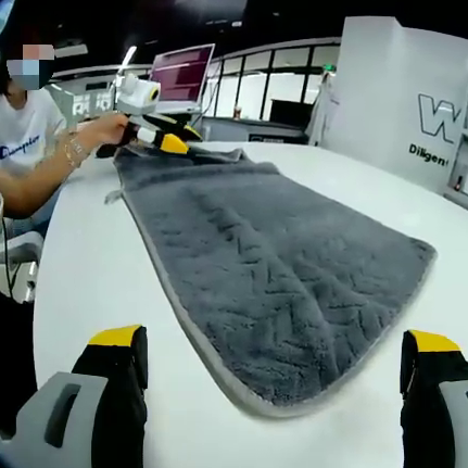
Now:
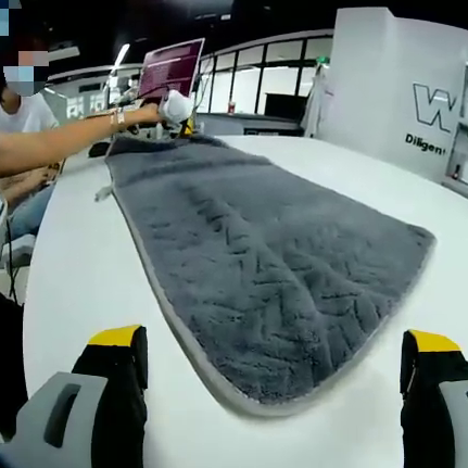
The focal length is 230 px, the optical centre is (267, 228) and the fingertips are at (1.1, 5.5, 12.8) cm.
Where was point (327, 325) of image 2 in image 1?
[334, 333]
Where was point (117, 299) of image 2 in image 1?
[128, 301]
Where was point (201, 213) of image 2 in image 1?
[212, 221]
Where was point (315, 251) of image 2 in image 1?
[322, 262]
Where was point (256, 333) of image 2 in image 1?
[268, 340]
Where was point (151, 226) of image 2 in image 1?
[162, 232]
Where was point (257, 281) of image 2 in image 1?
[269, 291]
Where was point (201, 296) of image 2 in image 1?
[215, 304]
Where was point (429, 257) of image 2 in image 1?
[429, 270]
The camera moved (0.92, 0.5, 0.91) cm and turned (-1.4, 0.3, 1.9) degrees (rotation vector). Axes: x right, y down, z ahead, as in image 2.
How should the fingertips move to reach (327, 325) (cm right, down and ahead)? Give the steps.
In image 1: (334, 333)
Lens distortion: too large to triangulate
Estimated depth ≈ 13.6 cm
Right of the camera ≈ 3.8 cm
Down from the camera ≈ 6.3 cm
Offset = (right, down, depth) − fingertips = (3.8, 6.3, 13.6) − (1.1, 5.5, 12.8) = (2.7, 0.8, 0.8) cm
Would the fingertips close on that exact spot? maybe
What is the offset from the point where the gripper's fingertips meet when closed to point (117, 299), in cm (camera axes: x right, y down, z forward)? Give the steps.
In image 1: (128, 301)
Lens distortion: too large to triangulate
Estimated depth ≈ 13.8 cm
Right of the camera ≈ -11.1 cm
Down from the camera ≈ 5.2 cm
Offset = (right, down, depth) − fingertips = (-11.1, 5.2, 13.8) − (1.1, 5.5, 12.8) = (-12.2, -0.3, 1.0) cm
Would the fingertips close on that exact spot? no
